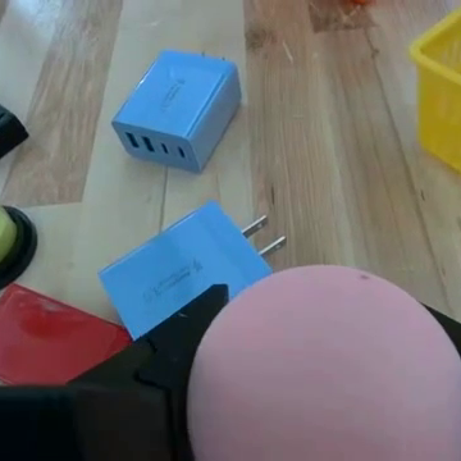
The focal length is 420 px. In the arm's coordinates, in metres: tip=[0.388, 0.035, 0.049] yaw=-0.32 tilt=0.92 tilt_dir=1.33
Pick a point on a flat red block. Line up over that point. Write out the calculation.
Flat red block: at (42, 334)
Where the gripper would land: (304, 364)
Error right in the picture ~ -0.100 m
Error up in the picture ~ 0.008 m
Picture right, in the arm's axes = (cos(yaw), sin(yaw)) = (cos(-0.32), sin(-0.32)) = (0.949, -0.315)
Picture up, in the arm's axes = (-sin(yaw), cos(yaw)) = (0.315, 0.949)
Move = error right * picture right + error up * picture up = -0.100 * (0.949, -0.315) + 0.008 * (0.315, 0.949) = (-0.092, 0.039) m
New position = tip + move = (0.388, 0.035) + (-0.092, 0.039) = (0.296, 0.074) m
Distance to move = sqrt((-0.092)**2 + 0.039**2) = 0.100 m
Lined up before the move (within 0.02 m)? 0.100 >= 0.02, so no
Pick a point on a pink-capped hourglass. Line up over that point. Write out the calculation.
Pink-capped hourglass: at (331, 352)
Where the gripper would land: (304, 364)
Error right in the picture ~ 0.004 m
Error up in the picture ~ -0.024 m (measured in the arm's xy plane; from this camera angle, the point appears above the landing spot)
Picture right, in the arm's axes = (cos(yaw), sin(yaw)) = (cos(-0.32), sin(-0.32)) = (0.949, -0.315)
Picture up, in the arm's axes = (-sin(yaw), cos(yaw)) = (0.315, 0.949)
Move = error right * picture right + error up * picture up = 0.004 * (0.949, -0.315) + (-0.024) * (0.315, 0.949) = (-0.004, -0.024) m
New position = tip + move = (0.388, 0.035) + (-0.004, -0.024) = (0.384, 0.011) m
Distance to move = sqrt((-0.004)**2 + (-0.024)**2) = 0.024 m
Lined up before the move (within 0.02 m)? 0.024 >= 0.02, so no
